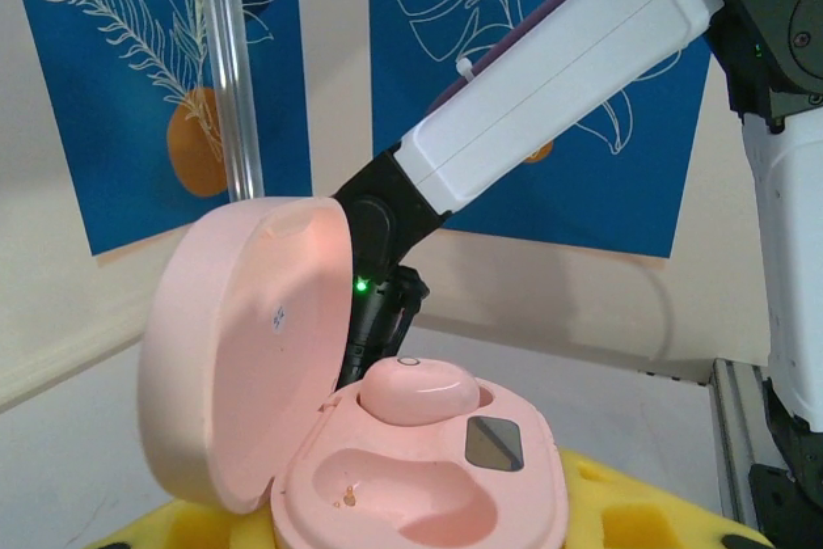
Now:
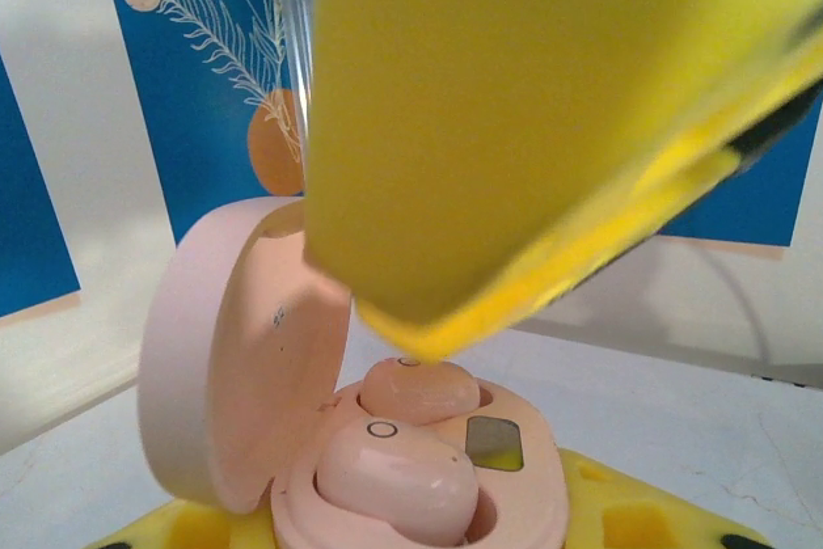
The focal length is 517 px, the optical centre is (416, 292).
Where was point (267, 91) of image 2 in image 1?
[188, 89]
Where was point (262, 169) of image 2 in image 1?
[182, 168]
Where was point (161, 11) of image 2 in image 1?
[73, 2]
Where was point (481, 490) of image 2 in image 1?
moved
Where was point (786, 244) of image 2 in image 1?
[667, 256]
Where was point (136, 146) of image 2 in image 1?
[45, 141]
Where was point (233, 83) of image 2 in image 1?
[152, 80]
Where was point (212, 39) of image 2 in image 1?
[130, 34]
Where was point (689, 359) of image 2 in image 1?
[588, 357]
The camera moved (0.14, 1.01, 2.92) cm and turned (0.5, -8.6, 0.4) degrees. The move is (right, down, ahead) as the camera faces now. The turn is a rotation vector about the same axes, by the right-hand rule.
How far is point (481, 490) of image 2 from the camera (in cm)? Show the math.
Match in image 1: it moved, so can't triangulate
Estimated depth ≈ 7.6 cm
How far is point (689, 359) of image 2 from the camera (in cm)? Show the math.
Match in image 1: (588, 357)
Lens distortion: small
With the camera's turn undone = (588, 357) rotated by (-0.5, 8.6, -0.4) degrees = (680, 364)
Disparity in x = 680 - 689 = -9 px, too small to triangulate
Estimated depth ≈ 65.8 cm
